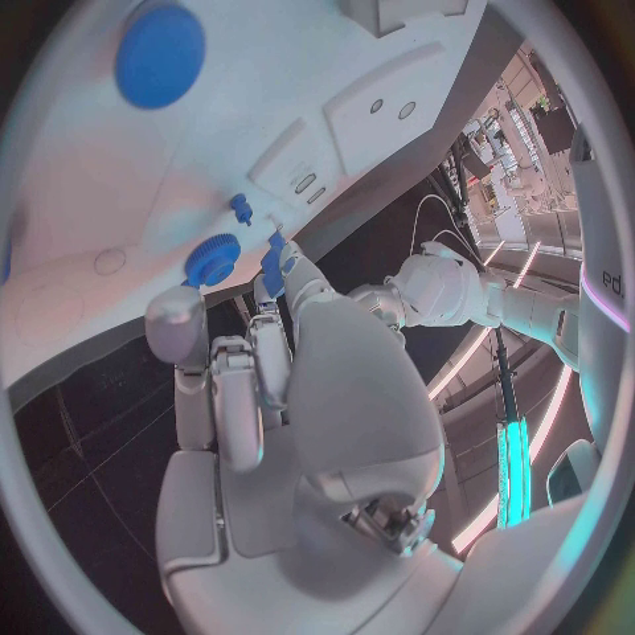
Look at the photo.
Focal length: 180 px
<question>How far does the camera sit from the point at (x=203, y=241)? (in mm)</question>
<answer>140 millimeters</answer>
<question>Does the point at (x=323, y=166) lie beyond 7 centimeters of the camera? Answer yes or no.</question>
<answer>yes</answer>
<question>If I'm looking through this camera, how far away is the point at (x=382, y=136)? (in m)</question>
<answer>0.148 meters</answer>
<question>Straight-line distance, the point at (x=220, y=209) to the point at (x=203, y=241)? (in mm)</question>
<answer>34 millimeters</answer>
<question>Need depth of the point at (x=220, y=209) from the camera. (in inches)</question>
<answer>4.9 inches</answer>
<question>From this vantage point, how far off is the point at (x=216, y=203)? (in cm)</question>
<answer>11.4 centimeters</answer>
